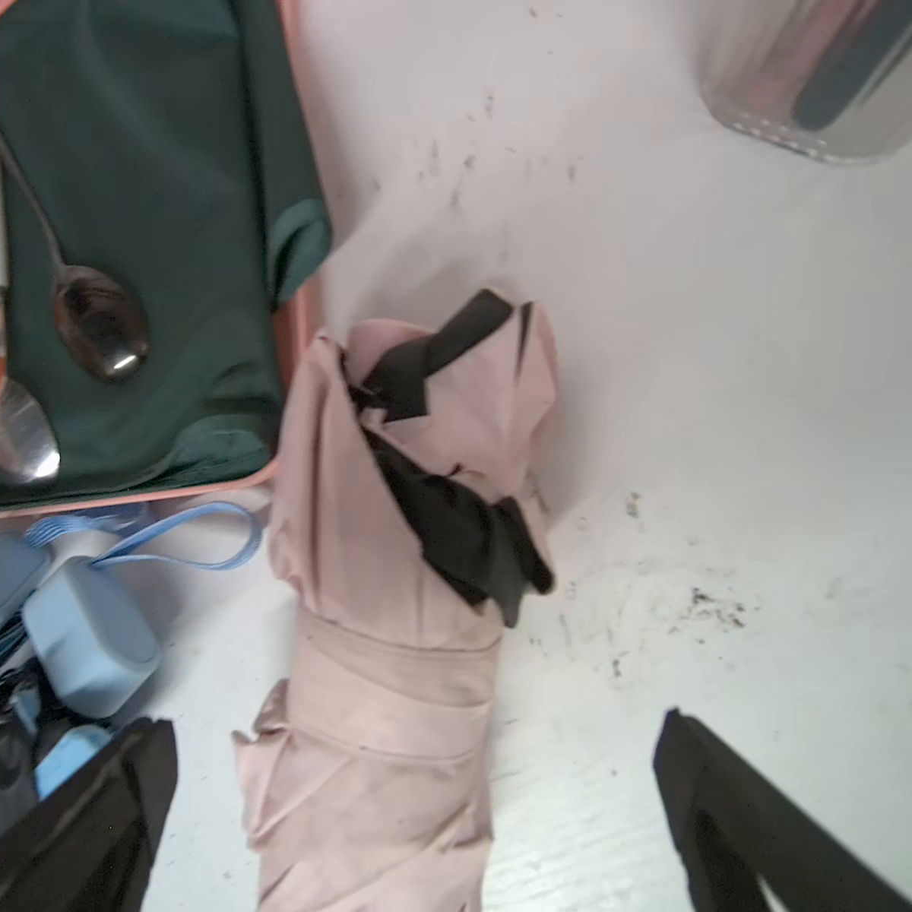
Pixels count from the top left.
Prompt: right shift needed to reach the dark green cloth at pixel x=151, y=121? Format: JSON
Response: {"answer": false}

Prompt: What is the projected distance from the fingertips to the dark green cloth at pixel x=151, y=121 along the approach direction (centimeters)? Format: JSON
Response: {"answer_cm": 20.1}

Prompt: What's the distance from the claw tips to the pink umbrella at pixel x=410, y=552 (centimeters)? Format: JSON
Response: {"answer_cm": 5.0}

